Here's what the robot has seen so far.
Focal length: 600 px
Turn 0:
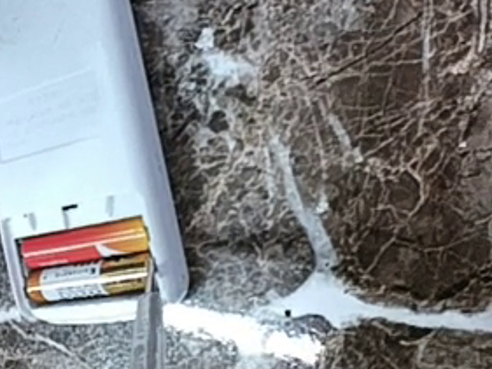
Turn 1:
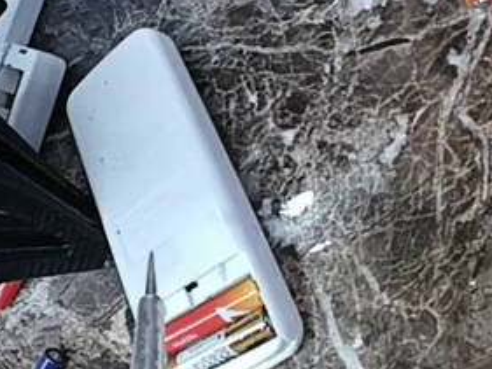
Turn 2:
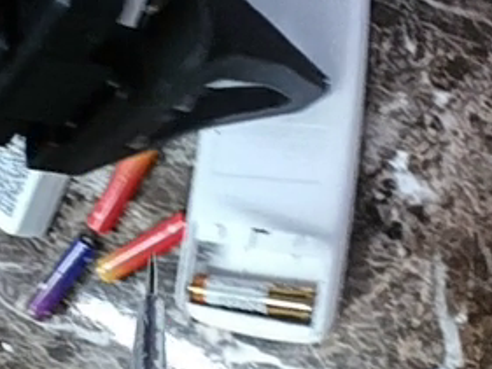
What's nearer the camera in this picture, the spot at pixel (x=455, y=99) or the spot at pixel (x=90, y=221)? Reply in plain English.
The spot at pixel (x=455, y=99), I think.
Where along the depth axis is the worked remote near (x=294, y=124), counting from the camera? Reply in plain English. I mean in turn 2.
Roughly 19.4 cm from the viewpoint.
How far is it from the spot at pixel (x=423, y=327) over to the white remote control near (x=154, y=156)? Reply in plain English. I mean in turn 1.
My estimate is 10.6 cm.
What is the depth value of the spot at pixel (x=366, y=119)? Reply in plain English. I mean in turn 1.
18.4 cm or so.
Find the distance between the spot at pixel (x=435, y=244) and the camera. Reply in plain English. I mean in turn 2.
The depth is 18.6 cm.
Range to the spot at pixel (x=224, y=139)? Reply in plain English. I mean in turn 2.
Approximately 20.4 cm.
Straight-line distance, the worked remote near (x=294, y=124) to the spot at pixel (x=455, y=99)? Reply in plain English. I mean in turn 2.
That's roughly 5.5 cm.
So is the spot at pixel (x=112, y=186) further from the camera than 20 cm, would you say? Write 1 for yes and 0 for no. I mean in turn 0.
0
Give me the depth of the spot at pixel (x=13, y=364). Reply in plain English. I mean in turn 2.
The spot at pixel (x=13, y=364) sits about 24.6 cm away.
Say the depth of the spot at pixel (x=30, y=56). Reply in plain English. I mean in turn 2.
Close to 10.9 cm.
